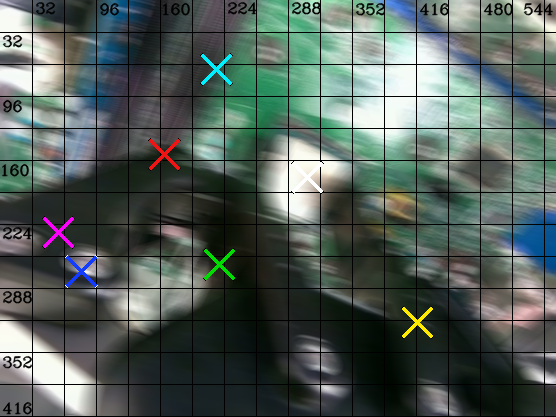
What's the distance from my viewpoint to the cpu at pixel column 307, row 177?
15.2cm
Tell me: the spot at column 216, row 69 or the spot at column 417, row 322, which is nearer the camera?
The spot at column 417, row 322
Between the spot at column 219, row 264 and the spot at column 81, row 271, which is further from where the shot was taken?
The spot at column 219, row 264
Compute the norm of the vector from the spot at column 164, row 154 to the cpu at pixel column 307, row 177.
6.7cm
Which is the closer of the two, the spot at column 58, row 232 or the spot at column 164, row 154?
The spot at column 58, row 232
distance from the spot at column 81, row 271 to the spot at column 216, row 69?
9.7cm
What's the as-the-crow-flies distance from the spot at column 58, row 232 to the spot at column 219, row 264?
4.5cm
